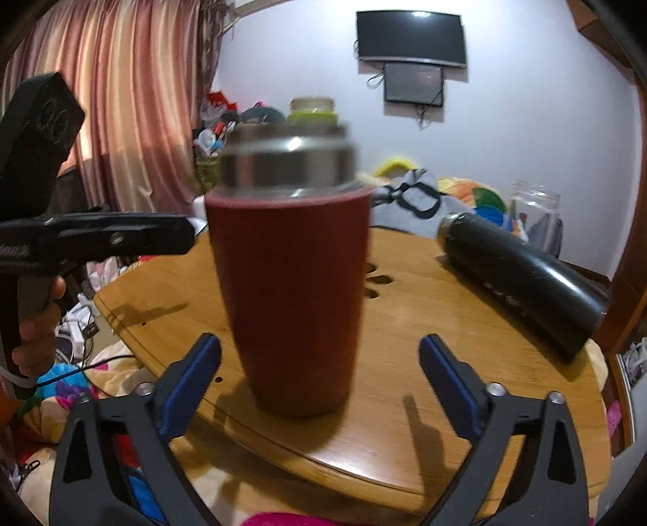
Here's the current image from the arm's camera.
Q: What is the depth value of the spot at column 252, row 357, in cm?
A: 9.5 cm
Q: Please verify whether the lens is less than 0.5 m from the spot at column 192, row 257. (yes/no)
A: Yes
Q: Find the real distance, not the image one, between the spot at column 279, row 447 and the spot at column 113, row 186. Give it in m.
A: 1.889 m
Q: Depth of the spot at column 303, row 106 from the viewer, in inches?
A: 9.6 in
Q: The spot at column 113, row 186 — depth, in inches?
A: 47.9 in
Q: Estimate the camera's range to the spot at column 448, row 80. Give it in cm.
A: 113.3 cm
